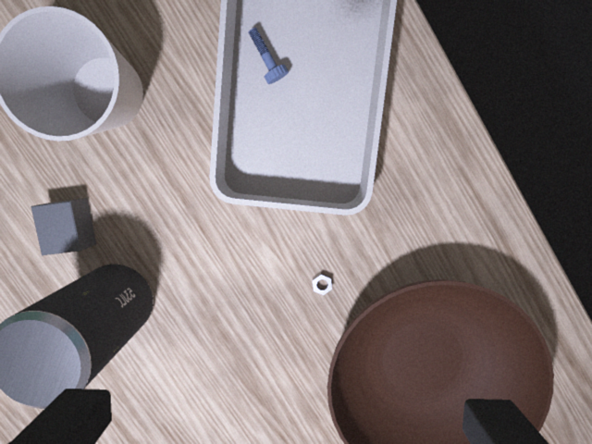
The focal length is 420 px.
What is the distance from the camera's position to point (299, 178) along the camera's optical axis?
359mm

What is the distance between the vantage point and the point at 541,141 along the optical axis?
3.698ft

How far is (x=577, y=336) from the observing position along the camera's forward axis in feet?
1.251

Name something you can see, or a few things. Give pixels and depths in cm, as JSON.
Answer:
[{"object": "cup", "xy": [64, 76], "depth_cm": 33.6}, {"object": "tray", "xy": [305, 111], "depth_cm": 35.0}, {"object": "nut", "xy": [324, 289], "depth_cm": 37.2}, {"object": "can", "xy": [71, 334], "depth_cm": 26.0}, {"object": "bolt", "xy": [267, 58], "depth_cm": 33.1}, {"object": "bowl", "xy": [435, 363], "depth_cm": 38.3}]

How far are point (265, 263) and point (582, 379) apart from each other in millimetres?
311

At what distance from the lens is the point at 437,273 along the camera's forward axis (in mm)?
374

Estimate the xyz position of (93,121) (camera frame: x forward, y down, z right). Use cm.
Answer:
(35.2, -8.4, -17.0)

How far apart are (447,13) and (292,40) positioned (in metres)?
0.921

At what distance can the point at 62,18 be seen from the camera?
27.9 centimetres

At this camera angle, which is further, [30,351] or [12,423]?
[12,423]

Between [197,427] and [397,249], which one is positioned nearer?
[397,249]

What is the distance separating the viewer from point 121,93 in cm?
28.8

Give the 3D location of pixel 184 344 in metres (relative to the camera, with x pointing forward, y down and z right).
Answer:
(0.388, 0.113, -0.103)

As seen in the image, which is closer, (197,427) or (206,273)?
(206,273)

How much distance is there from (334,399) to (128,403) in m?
0.199

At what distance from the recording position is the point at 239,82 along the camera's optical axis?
34.8cm

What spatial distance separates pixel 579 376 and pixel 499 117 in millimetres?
890

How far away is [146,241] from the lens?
373 millimetres
